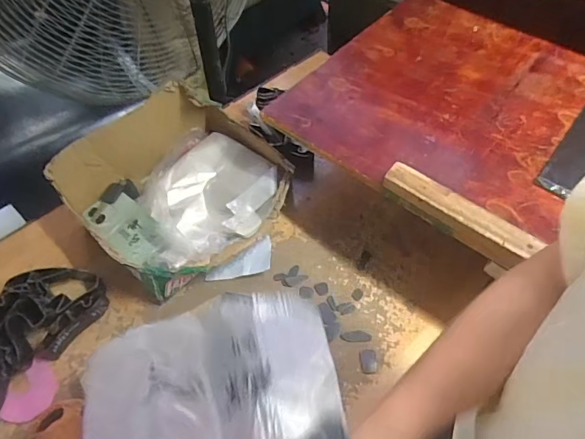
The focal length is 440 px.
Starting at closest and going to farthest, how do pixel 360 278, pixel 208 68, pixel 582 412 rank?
1. pixel 582 412
2. pixel 360 278
3. pixel 208 68

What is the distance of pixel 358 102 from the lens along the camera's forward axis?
26.29 inches

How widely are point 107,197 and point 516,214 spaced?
0.62 metres

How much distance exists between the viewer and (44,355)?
0.61 metres

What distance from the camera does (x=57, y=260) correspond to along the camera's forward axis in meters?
0.74

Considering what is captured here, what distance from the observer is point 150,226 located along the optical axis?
0.69 meters

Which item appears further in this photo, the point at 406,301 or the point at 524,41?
the point at 524,41

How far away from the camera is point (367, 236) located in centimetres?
72.0

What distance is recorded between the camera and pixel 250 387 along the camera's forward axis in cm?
39.1

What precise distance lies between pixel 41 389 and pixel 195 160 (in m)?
0.41

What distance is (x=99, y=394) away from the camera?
1.298ft

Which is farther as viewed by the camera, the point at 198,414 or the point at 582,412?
the point at 198,414

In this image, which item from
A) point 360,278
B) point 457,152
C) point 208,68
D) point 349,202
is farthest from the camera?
point 208,68

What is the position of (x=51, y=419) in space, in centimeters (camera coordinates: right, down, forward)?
(-29.8, 24.8, 54.8)

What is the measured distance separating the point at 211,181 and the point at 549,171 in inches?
19.91

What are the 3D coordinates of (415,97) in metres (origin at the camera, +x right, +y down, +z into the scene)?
(0.185, -0.183, 0.664)

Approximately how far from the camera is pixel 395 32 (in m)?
0.76

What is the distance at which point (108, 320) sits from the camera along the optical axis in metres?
0.65

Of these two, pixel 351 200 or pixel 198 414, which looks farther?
pixel 351 200

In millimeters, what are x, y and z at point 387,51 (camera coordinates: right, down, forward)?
(153, -271, 716)

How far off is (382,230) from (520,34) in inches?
15.69

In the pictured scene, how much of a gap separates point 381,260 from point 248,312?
12.49 inches

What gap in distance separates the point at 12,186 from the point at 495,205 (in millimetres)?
1120
